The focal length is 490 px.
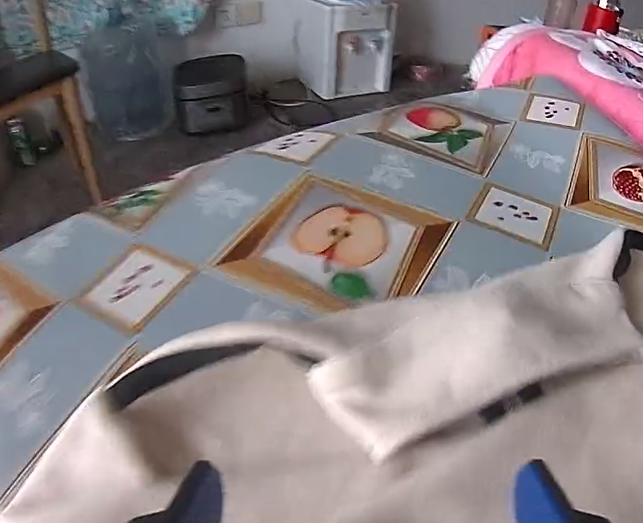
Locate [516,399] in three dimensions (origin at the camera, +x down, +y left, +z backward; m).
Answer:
(0.068, -0.100, -0.230)

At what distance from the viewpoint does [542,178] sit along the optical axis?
43.5 cm

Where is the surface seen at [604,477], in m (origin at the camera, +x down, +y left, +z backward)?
(0.103, -0.141, -0.198)

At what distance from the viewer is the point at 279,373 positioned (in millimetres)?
255

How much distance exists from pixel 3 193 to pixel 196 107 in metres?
0.685

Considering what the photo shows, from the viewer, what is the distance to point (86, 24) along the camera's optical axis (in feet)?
4.652

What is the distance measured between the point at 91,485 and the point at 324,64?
1.711 m

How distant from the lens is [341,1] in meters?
1.551

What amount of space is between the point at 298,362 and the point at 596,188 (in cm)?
33.9

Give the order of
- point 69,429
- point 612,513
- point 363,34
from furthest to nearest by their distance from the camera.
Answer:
1. point 363,34
2. point 69,429
3. point 612,513

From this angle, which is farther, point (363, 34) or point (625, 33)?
point (363, 34)

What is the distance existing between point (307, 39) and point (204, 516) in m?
1.868

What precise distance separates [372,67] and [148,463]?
1.754m

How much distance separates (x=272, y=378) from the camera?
253mm

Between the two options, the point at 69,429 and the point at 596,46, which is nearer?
the point at 69,429

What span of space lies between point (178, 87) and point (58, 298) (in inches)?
49.75

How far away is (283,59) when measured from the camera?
1811mm

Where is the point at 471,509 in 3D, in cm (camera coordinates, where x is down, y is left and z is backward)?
(10.9, -6.6, -19.2)

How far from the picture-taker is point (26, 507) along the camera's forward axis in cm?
19.0

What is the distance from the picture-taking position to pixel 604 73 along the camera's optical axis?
57.3 cm

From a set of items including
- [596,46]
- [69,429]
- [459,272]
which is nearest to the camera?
[69,429]

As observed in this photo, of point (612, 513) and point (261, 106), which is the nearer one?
point (612, 513)

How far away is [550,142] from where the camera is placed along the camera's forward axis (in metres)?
0.480
